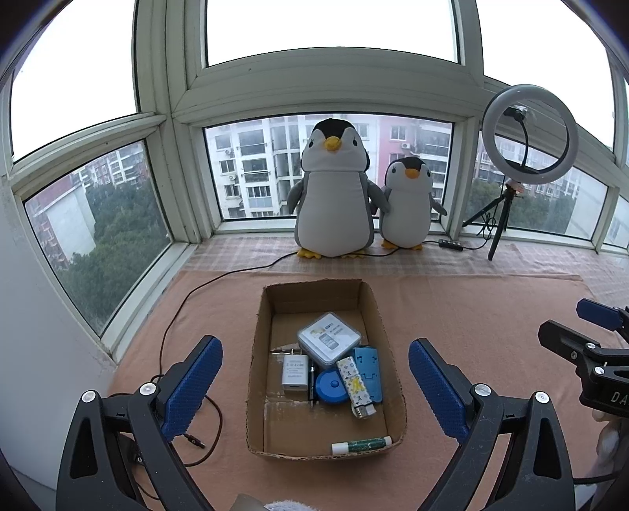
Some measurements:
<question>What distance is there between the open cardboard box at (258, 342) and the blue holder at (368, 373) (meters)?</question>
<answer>0.154</answer>
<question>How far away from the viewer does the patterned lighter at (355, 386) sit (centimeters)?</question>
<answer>26.7</answer>
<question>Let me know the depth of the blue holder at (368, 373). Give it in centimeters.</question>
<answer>29.3</answer>
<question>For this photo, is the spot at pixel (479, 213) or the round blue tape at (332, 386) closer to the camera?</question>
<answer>round blue tape at (332, 386)</answer>
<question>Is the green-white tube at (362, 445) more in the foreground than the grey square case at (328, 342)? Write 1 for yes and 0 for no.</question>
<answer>1</answer>
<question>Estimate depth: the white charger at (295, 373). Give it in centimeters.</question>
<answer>30.1</answer>
